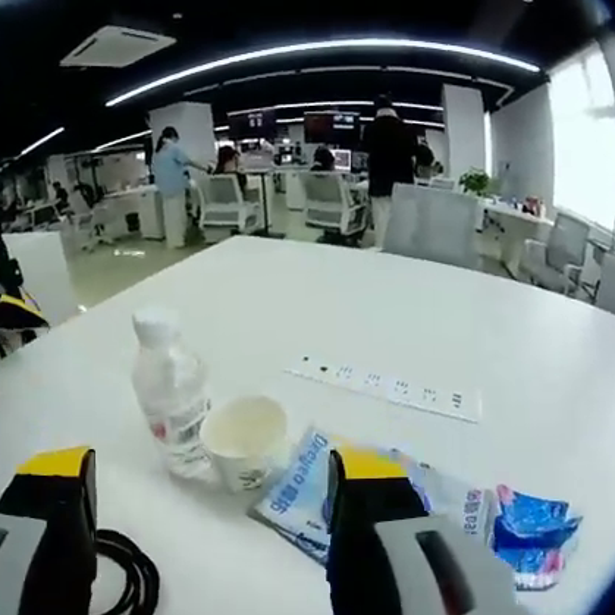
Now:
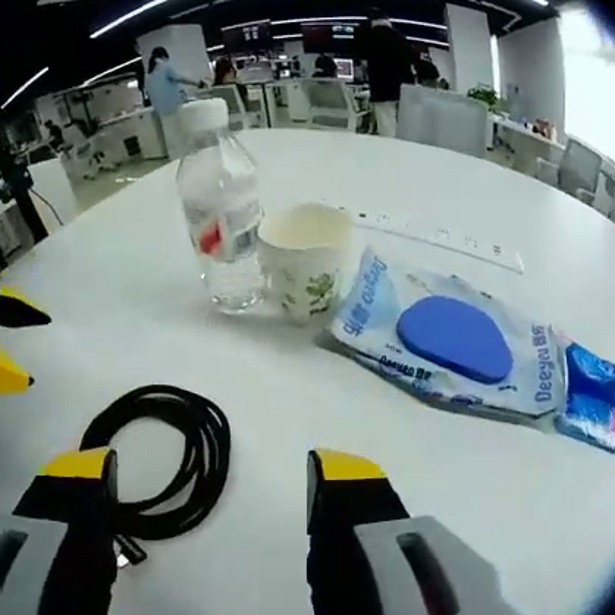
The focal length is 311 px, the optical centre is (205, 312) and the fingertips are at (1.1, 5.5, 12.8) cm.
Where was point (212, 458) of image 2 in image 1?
[146, 594]
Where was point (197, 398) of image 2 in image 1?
[138, 551]
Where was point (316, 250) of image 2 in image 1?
[243, 458]
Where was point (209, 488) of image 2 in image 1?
out of view
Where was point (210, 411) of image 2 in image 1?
[146, 562]
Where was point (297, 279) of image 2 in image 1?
[229, 472]
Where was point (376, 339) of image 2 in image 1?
[299, 517]
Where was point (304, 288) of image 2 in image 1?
[236, 477]
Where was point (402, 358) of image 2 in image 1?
[319, 535]
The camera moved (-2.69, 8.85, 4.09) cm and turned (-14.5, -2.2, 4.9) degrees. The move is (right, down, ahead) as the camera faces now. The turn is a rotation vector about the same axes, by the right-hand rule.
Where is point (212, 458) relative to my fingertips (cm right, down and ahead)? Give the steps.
In image 1: (146, 594)
Lens distortion: too large to triangulate
Depth by eye: about 17.0 cm
Right of the camera: about 0.4 cm
Down from the camera: about 8.6 cm
From the fingertips = (right, down, depth) - fingertips = (0.4, 8.6, 17.0) - (1.1, 5.5, 12.8) = (-0.7, 3.1, 4.2) cm
Between the fingers? no
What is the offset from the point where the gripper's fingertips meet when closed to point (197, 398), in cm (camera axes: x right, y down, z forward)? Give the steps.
In image 1: (138, 551)
Lens distortion: too large to triangulate
Depth by eye: about 20.4 cm
Right of the camera: about -0.6 cm
Down from the camera: about 5.8 cm
From the fingertips = (right, down, depth) - fingertips = (-0.6, 5.8, 20.4) - (1.1, 5.5, 12.8) = (-1.7, 0.3, 7.6) cm
Between the fingers? no
